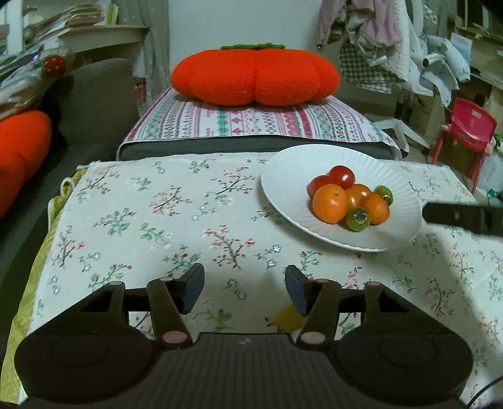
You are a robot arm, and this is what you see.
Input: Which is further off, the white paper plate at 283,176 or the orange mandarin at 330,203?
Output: The white paper plate sits farther back.
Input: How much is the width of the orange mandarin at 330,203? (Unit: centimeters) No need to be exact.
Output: Roughly 4 cm.
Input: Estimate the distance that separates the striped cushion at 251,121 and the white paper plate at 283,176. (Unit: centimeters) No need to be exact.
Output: My estimate is 15 cm.
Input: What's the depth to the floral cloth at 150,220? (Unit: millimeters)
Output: Roughly 273 mm.
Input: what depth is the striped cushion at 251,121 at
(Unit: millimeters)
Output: It's roughly 391 mm from the lens.
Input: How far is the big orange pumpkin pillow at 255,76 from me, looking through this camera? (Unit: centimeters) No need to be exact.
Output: Depth: 35 cm.
